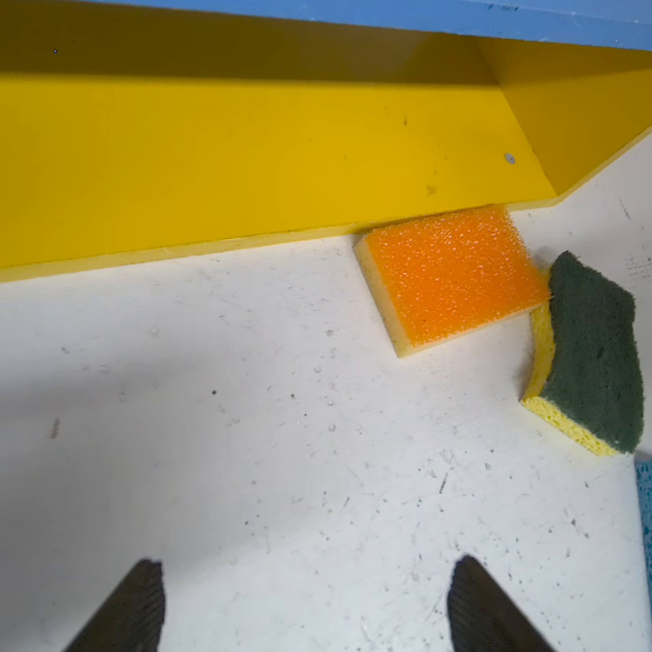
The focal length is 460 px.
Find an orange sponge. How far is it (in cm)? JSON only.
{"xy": [454, 275], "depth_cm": 27.5}
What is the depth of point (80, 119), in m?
0.237
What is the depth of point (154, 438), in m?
0.205
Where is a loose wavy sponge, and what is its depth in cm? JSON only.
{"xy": [592, 355], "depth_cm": 28.5}
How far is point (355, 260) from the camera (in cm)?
27.9
